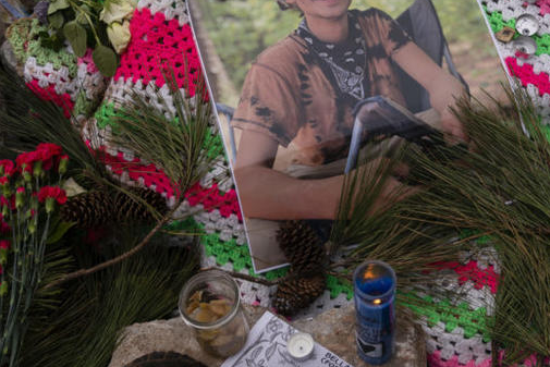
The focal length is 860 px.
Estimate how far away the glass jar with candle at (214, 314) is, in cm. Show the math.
Opposite edges: (214, 268), (214, 358)
True size ≈ 15.3 cm
Apparent size = 358 - 268 = 90 px
Distance from the camera = focal length × true size / apparent size = 860 × 15.3 / 90 = 146.2 cm
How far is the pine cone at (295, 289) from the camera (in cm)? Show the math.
Opposite edges: (274, 312), (321, 266)
True size ≈ 11.8 cm
Apparent size = √((321 - 274)² + (312 - 266)²) = 66 px
Distance from the camera = focal length × true size / apparent size = 860 × 11.8 / 66 = 153.8 cm
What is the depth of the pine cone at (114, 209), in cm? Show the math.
Opposite edges: (60, 210), (166, 203)
True size ≈ 20.0 cm
Apparent size = √((166 - 60)² + (210 - 203)²) = 106 px
Distance from the camera = focal length × true size / apparent size = 860 × 20.0 / 106 = 162.3 cm
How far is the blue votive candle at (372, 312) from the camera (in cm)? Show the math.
Opposite edges: (374, 261), (374, 364)
True size ≈ 16.7 cm
Apparent size = 364 - 261 = 103 px
Distance from the camera = focal length × true size / apparent size = 860 × 16.7 / 103 = 139.4 cm
